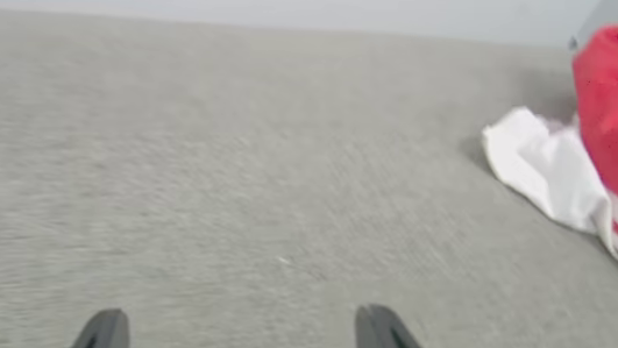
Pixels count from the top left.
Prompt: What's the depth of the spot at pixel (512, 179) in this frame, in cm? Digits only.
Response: 28.2

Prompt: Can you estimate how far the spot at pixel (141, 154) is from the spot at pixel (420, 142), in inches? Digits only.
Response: 5.4

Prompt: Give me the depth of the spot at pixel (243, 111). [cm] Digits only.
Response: 26.8

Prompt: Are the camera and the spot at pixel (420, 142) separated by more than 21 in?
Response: No

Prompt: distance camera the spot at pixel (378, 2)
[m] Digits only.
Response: 0.579

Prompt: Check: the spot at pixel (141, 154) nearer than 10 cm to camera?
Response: No

